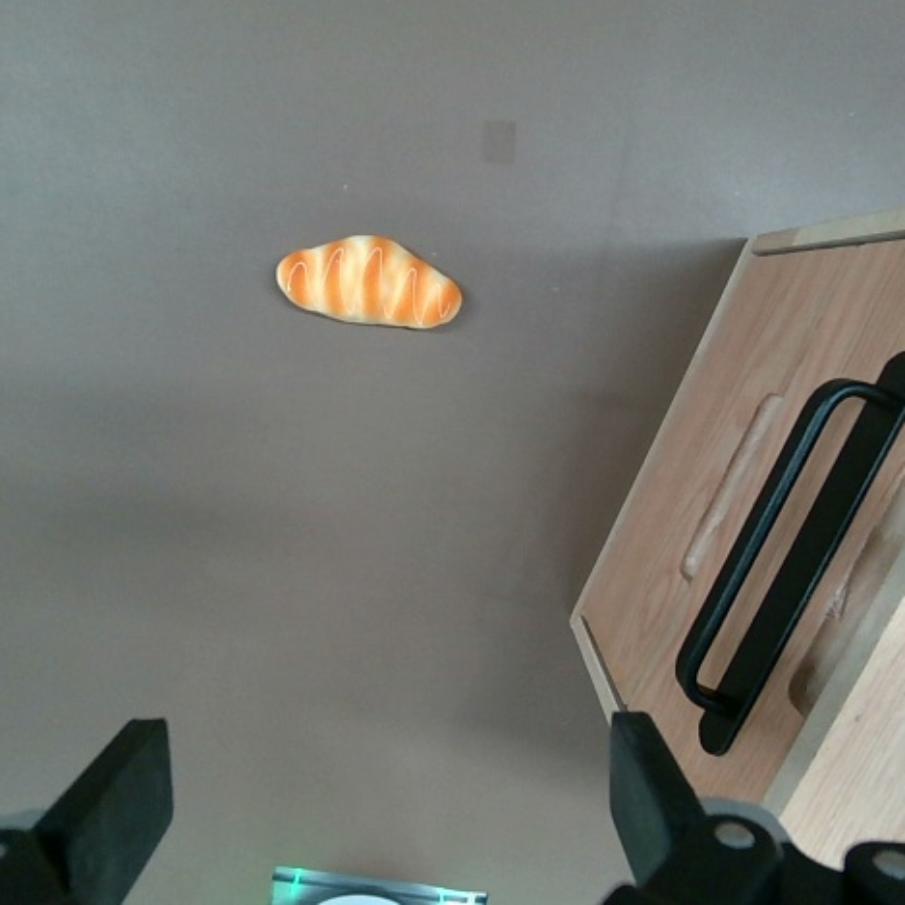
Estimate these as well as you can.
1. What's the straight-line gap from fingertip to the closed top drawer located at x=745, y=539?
Close to 247 millimeters.
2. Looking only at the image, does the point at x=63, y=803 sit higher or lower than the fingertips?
The point at x=63, y=803 is lower in the image.
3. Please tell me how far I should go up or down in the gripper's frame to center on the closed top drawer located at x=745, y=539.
Move 21 millimeters down.
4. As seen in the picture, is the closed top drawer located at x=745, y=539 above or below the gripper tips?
The closed top drawer located at x=745, y=539 appears above the gripper tips in the picture.
